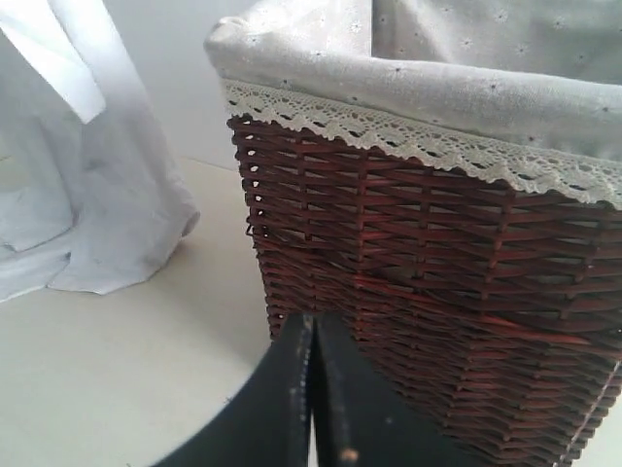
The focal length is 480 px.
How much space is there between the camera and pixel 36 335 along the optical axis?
55.1cm

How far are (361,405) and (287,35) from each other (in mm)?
235

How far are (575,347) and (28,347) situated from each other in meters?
0.535

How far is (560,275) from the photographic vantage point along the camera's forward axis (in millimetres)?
266

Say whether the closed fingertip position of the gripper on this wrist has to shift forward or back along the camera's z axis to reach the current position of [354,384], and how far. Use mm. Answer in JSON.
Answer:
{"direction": "back", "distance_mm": 37}

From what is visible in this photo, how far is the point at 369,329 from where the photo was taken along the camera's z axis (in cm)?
36.5

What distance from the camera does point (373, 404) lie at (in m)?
0.077

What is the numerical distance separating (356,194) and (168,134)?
65.0 cm

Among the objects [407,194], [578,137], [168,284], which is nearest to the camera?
[578,137]

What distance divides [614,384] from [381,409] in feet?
0.980

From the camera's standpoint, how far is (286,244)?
372 mm

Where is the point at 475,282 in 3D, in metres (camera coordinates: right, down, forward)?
(0.101, 0.042, 0.290)

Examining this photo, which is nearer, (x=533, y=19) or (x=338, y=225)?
(x=338, y=225)

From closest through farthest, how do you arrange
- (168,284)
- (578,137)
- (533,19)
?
(578,137)
(533,19)
(168,284)

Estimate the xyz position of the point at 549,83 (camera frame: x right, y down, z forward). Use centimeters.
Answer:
(10.9, -5.9, 21.8)

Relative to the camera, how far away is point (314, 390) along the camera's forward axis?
102 mm

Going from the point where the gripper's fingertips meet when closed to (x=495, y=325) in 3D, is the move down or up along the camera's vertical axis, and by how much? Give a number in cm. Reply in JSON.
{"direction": "down", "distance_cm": 3.6}

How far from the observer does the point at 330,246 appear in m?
0.340

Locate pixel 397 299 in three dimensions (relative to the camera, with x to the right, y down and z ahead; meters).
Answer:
(0.062, 0.059, 0.332)

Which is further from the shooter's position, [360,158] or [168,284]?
[168,284]

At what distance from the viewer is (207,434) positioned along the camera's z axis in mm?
68

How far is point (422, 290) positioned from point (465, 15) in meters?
0.263

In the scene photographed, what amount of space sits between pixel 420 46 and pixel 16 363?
0.529 metres

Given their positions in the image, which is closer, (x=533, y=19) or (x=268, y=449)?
(x=268, y=449)

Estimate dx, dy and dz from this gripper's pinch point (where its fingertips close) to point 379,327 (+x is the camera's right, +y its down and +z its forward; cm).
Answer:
(5.2, 5.2, 24.0)

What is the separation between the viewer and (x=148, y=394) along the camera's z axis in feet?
1.610

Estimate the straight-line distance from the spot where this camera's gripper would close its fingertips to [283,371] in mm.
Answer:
34
